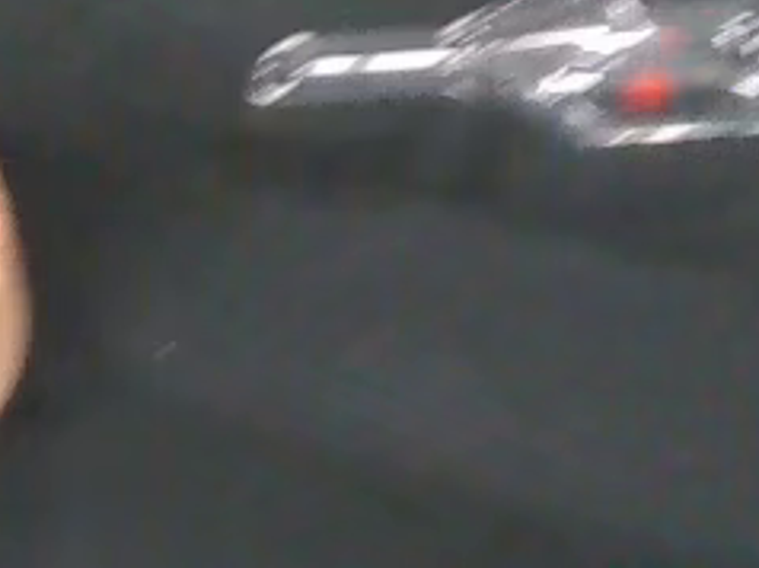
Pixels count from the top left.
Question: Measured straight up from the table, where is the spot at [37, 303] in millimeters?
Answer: 0mm

